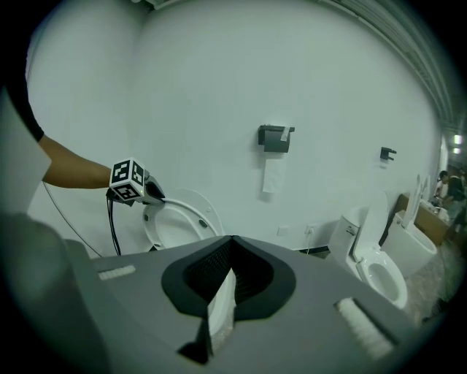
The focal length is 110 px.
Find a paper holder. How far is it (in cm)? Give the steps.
Location: (275, 138)
Endpoints: (274, 152), (276, 125)
Size in pixels = √((276 − 274)² + (152 − 125)²) = 27 px
Actual size ≈ 13.3 cm
Depth = focal length × actual size / size in pixels = 110 × 13.3 / 27 = 54.2 cm
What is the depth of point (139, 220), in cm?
83.9
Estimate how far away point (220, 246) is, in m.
0.08
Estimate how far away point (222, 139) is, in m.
0.64
